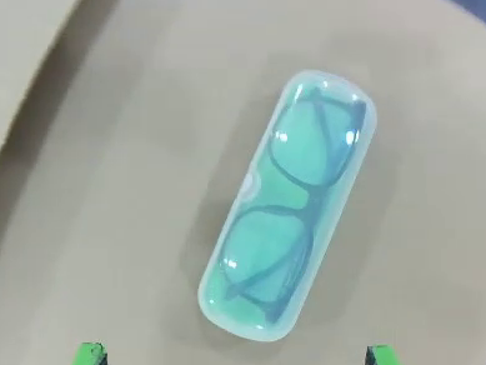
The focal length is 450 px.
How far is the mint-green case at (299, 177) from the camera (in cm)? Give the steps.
Physical size ≈ 17.0 cm
Endpoints: (235, 334), (340, 77)
Size in pixels = √((340 − 235)² + (334 − 77)²) = 278 px
Distance = focal length × physical size ÷ size in pixels = 450 × 17.0 ÷ 278 = 27.5 cm
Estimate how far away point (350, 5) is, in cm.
27.7
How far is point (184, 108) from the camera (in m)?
0.263
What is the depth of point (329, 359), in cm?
28.8
